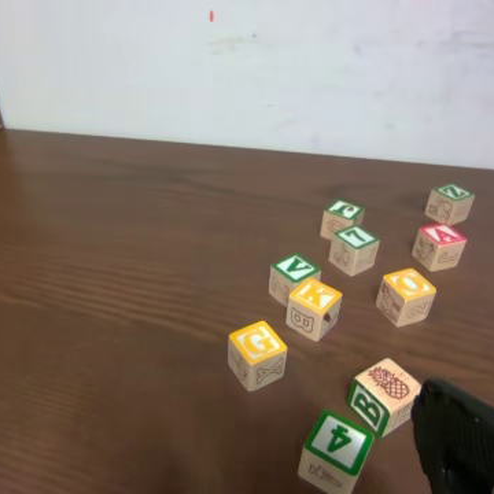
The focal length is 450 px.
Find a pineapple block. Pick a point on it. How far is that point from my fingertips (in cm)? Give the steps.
Where the fingertips would meet: at (189, 405), depth: about 9.5 cm
Pineapple block: at (384, 391), depth: about 26.6 cm
Forward = object depth - fingertip depth = 26.6 - 9.5 = 17.1 cm
Right of the fingertips: about 11.5 cm
Down from the fingertips: about 5.3 cm
Distance = sqrt(forward^2 + right^2 + down^2) = sqrt(17.1^2 + 11.5^2 + 5.3^2) = 21.3 cm
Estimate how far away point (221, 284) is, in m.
0.395
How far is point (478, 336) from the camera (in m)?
0.336
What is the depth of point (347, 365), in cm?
31.9
